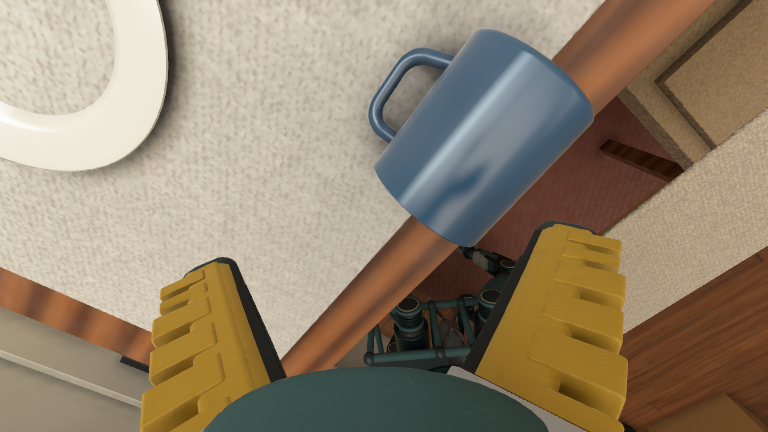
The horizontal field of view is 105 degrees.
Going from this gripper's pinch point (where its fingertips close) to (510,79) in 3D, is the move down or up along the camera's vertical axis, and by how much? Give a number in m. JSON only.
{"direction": "up", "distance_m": 0.088}

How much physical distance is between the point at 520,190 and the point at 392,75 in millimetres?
116

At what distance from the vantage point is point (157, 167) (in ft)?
0.794

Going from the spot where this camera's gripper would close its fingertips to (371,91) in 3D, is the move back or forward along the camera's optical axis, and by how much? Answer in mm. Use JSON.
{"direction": "forward", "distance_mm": 97}

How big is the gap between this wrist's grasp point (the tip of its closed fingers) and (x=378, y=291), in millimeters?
201

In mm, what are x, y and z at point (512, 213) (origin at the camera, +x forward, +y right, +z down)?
(1115, 481, -9)

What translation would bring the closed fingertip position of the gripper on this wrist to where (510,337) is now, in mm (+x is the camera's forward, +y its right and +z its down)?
(-52, 27, 4)

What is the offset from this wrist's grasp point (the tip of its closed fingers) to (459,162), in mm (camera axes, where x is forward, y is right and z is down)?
(41, 39, -51)

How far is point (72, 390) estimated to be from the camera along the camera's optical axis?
0.672 meters

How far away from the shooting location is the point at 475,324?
2.748 feet

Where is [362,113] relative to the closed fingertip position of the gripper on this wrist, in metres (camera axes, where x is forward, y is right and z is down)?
(0.104, -0.016, -0.098)

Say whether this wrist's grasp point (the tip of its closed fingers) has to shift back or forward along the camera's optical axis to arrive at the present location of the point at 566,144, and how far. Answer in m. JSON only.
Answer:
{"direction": "forward", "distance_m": 0.044}

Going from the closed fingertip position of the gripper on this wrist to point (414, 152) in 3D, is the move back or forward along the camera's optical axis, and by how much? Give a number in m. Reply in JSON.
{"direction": "forward", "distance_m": 0.052}

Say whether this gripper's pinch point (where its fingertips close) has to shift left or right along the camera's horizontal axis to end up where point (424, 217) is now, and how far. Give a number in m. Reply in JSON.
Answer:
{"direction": "right", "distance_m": 0.023}

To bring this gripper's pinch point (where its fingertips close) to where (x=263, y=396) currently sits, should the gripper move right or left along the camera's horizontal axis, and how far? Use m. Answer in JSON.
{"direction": "left", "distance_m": 0.018}

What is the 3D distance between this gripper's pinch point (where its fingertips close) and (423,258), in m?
0.178

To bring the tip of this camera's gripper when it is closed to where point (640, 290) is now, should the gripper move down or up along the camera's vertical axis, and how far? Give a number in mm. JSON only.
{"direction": "down", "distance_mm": 48}

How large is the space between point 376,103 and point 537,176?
0.118 m

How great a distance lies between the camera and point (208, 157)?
238mm

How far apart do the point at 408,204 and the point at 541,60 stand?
93 millimetres
